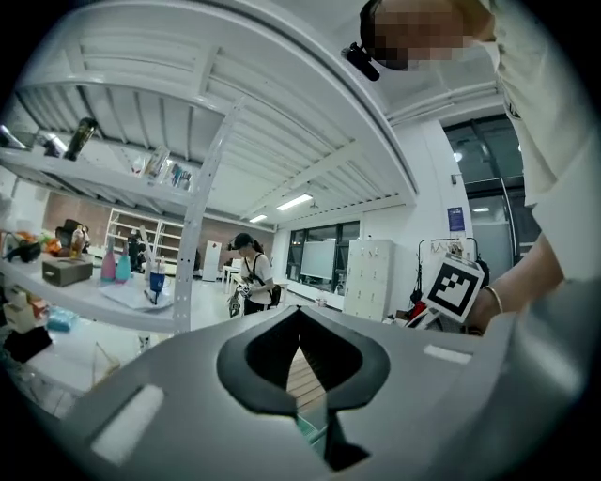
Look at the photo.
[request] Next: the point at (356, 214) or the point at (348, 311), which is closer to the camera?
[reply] point at (348, 311)
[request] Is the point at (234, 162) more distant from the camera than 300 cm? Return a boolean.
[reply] False
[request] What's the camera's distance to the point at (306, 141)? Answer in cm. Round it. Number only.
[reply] 180
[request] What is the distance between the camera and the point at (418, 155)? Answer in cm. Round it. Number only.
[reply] 251
